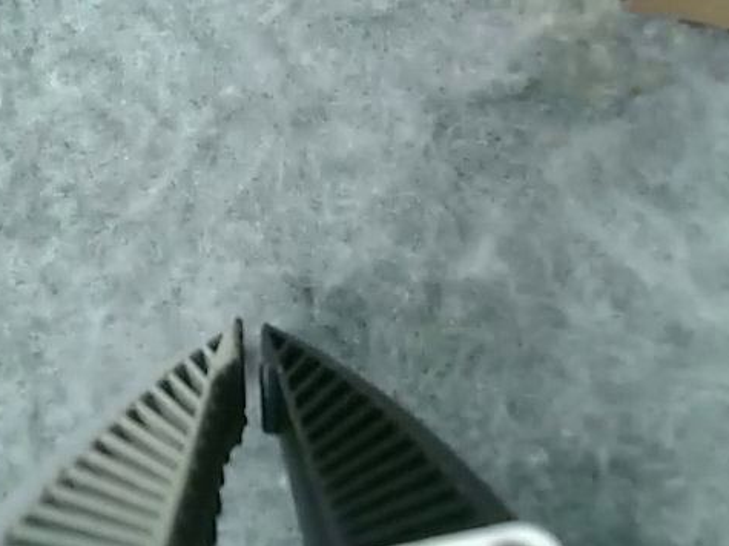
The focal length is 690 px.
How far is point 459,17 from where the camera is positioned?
169 mm

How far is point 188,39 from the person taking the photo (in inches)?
6.56

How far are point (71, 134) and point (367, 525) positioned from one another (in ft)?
0.396

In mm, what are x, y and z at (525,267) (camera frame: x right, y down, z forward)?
(35, -1, 154)

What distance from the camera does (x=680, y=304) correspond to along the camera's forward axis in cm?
15.3

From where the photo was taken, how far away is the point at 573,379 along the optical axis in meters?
0.148

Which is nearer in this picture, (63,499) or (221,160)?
(63,499)

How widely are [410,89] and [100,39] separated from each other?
7.7 centimetres

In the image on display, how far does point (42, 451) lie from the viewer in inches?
5.57

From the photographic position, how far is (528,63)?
0.167 meters

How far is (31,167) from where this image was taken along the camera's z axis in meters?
0.157

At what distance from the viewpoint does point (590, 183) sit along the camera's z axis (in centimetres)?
15.9

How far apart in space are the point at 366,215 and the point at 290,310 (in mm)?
27

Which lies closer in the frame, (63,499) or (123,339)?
(63,499)

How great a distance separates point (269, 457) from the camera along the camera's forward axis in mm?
141

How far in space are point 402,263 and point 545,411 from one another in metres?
0.043

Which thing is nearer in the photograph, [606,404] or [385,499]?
[385,499]

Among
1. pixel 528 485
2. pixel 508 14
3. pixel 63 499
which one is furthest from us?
pixel 508 14

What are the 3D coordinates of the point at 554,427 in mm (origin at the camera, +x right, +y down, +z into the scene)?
(39, 32, 146)

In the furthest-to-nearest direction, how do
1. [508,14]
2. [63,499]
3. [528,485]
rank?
[508,14]
[528,485]
[63,499]

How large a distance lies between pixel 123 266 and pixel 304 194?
44mm

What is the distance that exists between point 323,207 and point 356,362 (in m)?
0.036

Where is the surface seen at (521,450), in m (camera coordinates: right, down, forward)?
(0.032, 0.036, 0.145)
